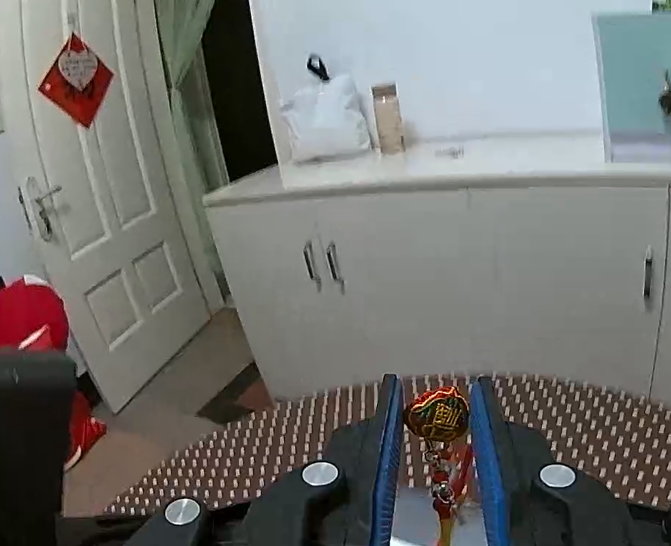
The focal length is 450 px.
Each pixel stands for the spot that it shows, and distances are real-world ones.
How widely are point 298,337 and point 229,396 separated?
0.604 metres

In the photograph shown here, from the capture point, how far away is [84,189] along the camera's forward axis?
1.647 metres

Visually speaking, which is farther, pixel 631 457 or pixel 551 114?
pixel 551 114

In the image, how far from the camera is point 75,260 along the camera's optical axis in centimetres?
160.9

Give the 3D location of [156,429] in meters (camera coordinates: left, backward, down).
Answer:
(0.707, -1.578, 0.578)

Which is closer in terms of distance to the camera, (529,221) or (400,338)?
(529,221)

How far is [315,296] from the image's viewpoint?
1.139m

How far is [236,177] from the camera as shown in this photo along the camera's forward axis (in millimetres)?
2405

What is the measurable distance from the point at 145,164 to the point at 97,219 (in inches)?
15.26

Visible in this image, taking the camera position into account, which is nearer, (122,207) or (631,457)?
(631,457)

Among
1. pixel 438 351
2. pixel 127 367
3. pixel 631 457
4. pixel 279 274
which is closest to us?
pixel 631 457

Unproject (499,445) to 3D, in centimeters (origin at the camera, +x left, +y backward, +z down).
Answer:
(-3.1, -8.0, 3.4)

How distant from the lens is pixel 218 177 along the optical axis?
239.8cm

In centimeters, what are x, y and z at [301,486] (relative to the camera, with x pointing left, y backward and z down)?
(0.7, -7.3, 3.6)

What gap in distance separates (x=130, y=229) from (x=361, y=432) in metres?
2.033

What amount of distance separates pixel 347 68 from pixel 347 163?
35.3 centimetres

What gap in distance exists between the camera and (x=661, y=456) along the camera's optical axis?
229 millimetres

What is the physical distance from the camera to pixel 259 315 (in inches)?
51.19

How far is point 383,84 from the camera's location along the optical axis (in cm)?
127.1

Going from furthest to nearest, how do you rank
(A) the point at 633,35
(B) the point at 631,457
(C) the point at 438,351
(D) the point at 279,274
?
(D) the point at 279,274, (C) the point at 438,351, (A) the point at 633,35, (B) the point at 631,457

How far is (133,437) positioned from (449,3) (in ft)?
4.312

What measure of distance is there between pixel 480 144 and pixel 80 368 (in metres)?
1.686

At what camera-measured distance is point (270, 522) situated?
0.209ft
